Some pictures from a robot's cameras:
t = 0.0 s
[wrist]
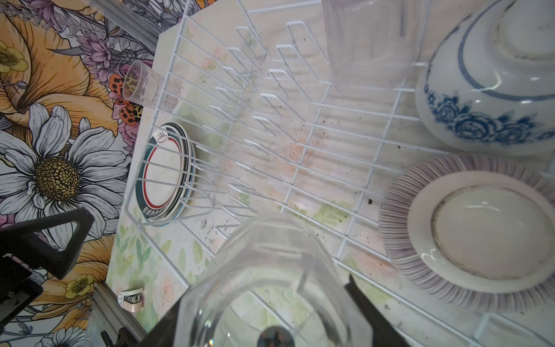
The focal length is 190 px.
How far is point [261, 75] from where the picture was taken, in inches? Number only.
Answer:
13.3
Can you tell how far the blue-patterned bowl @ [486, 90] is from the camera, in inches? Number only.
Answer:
5.1
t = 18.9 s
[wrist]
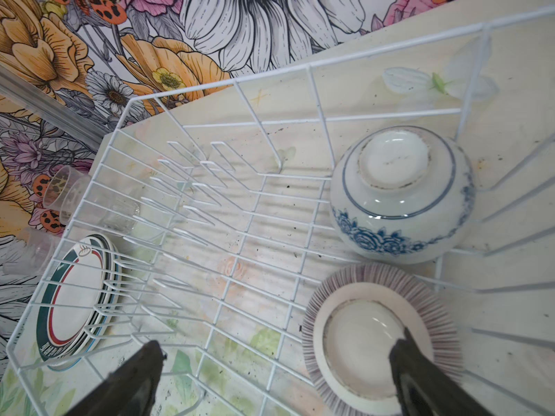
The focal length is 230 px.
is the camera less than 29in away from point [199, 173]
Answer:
Yes
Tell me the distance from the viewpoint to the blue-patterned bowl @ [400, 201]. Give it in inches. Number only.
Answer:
6.2
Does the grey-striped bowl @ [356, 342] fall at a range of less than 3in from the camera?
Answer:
No
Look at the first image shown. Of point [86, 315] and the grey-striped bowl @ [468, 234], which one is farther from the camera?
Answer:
point [86, 315]
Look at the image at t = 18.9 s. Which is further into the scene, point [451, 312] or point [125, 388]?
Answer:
point [451, 312]
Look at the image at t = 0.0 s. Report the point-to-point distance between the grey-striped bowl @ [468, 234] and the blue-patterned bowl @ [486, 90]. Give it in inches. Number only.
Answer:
3.6
